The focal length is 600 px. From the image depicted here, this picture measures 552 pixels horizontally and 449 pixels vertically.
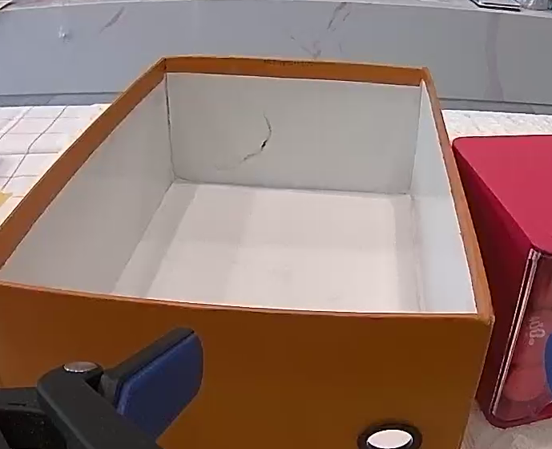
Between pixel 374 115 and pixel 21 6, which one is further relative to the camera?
pixel 21 6

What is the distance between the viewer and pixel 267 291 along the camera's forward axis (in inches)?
15.23

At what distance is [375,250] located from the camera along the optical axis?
1.368ft

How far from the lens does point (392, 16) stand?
164.1 centimetres

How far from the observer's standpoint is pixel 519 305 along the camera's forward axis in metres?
0.251

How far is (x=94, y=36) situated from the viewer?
1721 millimetres

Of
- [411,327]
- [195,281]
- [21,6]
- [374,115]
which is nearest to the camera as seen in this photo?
[411,327]

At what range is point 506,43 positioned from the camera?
165.5 cm

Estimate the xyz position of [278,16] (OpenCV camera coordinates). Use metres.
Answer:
(-0.004, -0.602, 1.666)

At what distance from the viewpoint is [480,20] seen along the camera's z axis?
1.624 metres

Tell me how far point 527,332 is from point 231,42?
159.6 centimetres

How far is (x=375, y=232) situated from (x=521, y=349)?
190 mm

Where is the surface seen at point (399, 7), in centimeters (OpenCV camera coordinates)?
(34.8, -63.1, 162.9)

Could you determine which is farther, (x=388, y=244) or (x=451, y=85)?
(x=451, y=85)

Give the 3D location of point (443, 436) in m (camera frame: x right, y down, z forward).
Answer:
(0.067, 0.089, 0.229)

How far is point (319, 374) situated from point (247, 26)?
63.21 inches

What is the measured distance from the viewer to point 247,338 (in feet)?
0.691

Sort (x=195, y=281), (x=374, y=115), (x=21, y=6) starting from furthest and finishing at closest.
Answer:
1. (x=21, y=6)
2. (x=374, y=115)
3. (x=195, y=281)

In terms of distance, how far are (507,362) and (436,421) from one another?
6.6 cm

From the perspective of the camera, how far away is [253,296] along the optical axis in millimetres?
384

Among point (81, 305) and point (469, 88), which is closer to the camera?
point (81, 305)

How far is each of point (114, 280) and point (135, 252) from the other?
37 millimetres

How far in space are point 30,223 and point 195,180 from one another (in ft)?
0.790
